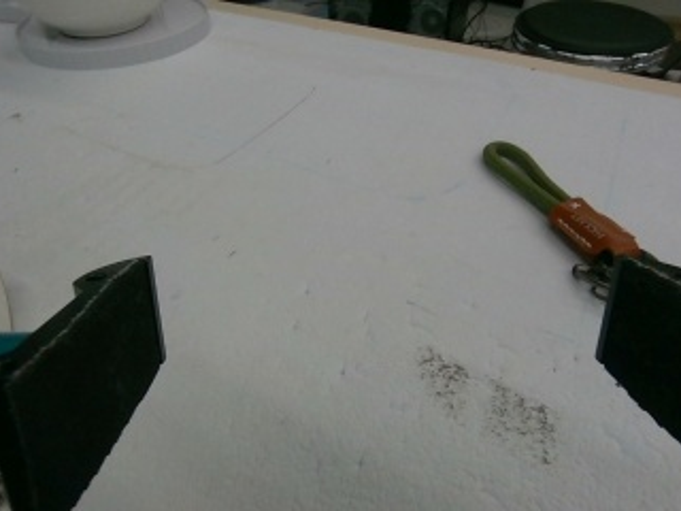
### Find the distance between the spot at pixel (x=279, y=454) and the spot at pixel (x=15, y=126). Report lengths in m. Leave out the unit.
0.293

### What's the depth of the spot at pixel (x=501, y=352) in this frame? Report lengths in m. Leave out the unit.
0.175

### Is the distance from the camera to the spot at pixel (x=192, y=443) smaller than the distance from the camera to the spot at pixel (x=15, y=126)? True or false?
True.

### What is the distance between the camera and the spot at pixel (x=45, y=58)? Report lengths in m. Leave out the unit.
0.372

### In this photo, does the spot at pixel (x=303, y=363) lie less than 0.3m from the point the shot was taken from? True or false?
True.

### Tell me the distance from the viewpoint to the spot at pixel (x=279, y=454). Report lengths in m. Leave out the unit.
0.147

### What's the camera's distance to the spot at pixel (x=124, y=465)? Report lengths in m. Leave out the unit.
0.144

